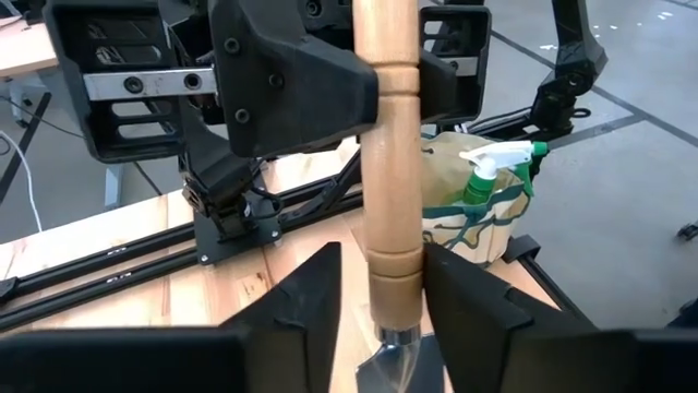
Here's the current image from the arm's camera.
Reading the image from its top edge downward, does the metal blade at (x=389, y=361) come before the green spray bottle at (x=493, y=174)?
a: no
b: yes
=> a
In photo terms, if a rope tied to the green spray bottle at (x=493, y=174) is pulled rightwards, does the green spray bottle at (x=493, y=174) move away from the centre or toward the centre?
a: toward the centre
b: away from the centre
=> b
